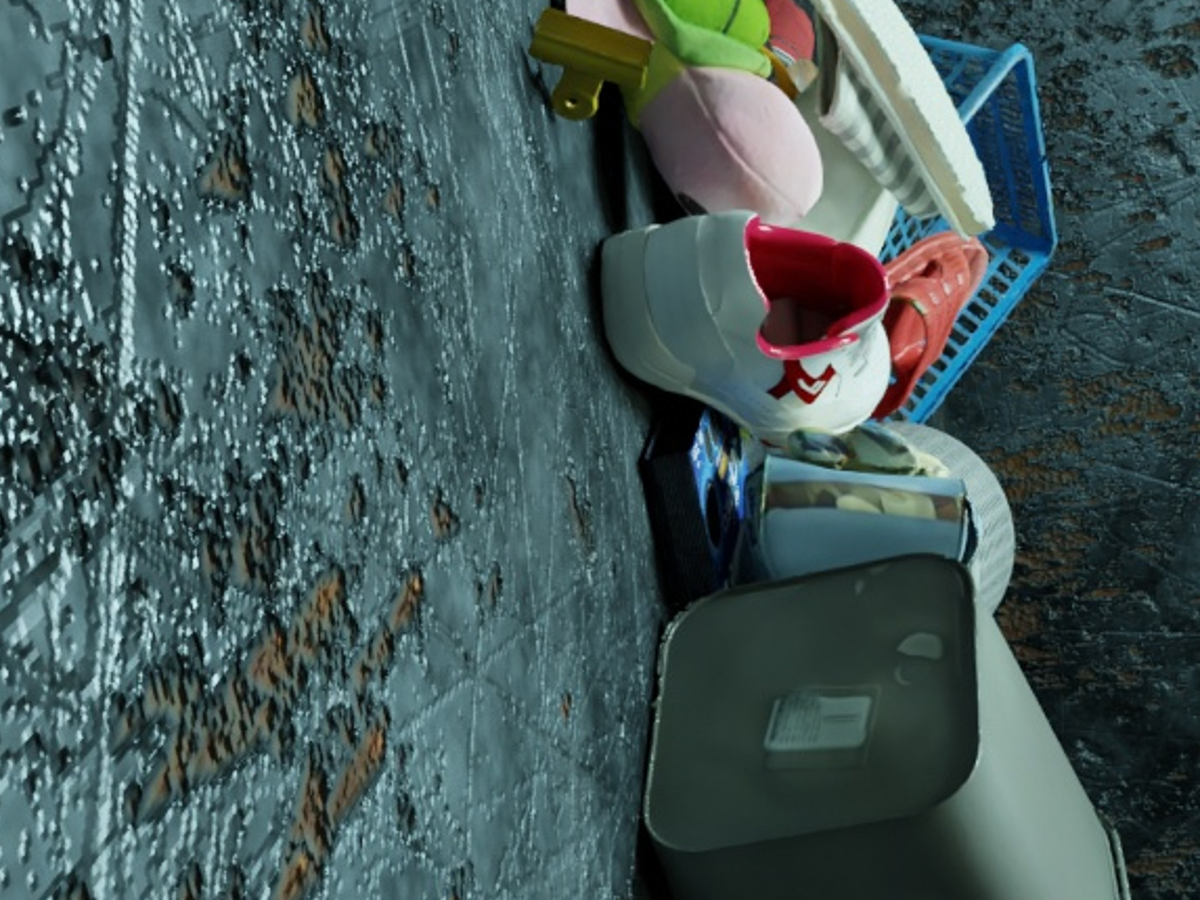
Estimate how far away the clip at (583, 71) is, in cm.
84.3
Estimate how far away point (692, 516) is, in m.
0.980
